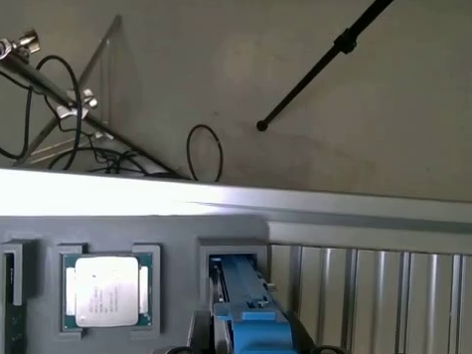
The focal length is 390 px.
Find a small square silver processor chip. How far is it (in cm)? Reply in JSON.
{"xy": [105, 283], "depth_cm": 23.7}
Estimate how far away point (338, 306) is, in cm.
27.1
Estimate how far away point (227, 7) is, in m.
1.123
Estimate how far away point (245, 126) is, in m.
1.109
